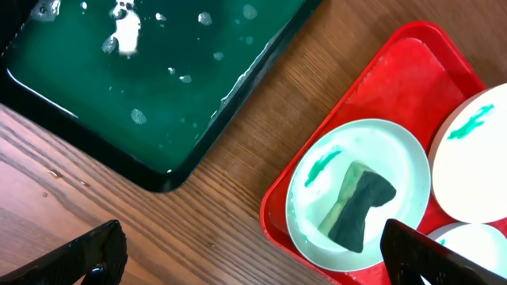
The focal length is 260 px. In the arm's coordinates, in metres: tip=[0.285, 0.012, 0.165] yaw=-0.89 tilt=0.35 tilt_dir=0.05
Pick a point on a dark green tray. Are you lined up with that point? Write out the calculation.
Dark green tray: at (154, 149)
Going straight down, the gripper lands at: (216, 146)
Error right in the picture: about -0.062 m
Error up in the picture: about 0.000 m
Picture right, in the arm's axes = (cos(yaw), sin(yaw)) = (cos(-0.89), sin(-0.89)) = (0.629, -0.777)
Picture up, in the arm's axes = (-sin(yaw), cos(yaw)) = (0.777, 0.629)
Move = error right * picture right + error up * picture up = -0.062 * (0.629, -0.777) + 0.000 * (0.777, 0.629) = (-0.039, 0.048) m
New position = tip + move = (0.285, 0.012) + (-0.039, 0.048) = (0.246, 0.060) m
Distance to move = sqrt((-0.039)^2 + 0.048^2) = 0.062 m
Lined up (within 0.02 m)? 0.062 >= 0.02, so no
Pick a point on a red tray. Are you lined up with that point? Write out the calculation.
Red tray: at (417, 79)
Going straight down, the gripper lands at: (216, 146)
Error right in the picture: about 0.235 m
Error up in the picture: about 0.074 m
Picture right, in the arm's axes = (cos(yaw), sin(yaw)) = (cos(-0.89), sin(-0.89)) = (0.629, -0.777)
Picture up, in the arm's axes = (-sin(yaw), cos(yaw)) = (0.777, 0.629)
Move = error right * picture right + error up * picture up = 0.235 * (0.629, -0.777) + 0.074 * (0.777, 0.629) = (0.205, -0.136) m
New position = tip + move = (0.285, 0.012) + (0.205, -0.136) = (0.490, -0.124) m
Distance to move = sqrt(0.205^2 + (-0.136)^2) = 0.246 m
Lined up (within 0.02 m)? 0.246 >= 0.02, so no
